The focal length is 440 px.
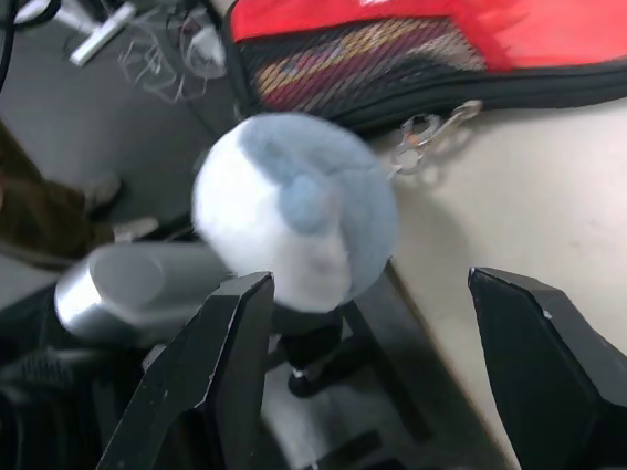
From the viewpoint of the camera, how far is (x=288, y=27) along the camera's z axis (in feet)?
0.791

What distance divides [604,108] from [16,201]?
954 mm

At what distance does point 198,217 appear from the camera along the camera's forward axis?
0.166 meters

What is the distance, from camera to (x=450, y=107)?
0.207 m

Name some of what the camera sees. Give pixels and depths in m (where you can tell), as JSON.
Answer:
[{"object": "fluffy grey-blue ball tag", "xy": [299, 208], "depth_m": 0.142}, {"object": "small metal ring chain", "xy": [425, 141]}]

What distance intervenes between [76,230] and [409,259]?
990mm

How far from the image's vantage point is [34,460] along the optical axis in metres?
0.217

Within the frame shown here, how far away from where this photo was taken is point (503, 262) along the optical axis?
0.575 feet

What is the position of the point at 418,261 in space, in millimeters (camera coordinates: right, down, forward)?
(45, 11, 183)

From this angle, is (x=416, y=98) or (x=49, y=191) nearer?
(x=416, y=98)

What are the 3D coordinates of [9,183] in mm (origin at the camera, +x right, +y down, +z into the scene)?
(-583, -100, 832)

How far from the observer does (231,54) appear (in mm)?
239

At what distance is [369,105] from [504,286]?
14.0cm

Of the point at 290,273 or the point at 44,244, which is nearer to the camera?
the point at 290,273

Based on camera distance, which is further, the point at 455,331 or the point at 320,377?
the point at 320,377

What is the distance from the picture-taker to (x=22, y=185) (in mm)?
869

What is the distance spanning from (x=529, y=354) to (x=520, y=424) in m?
0.013

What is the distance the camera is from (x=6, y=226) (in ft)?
2.707
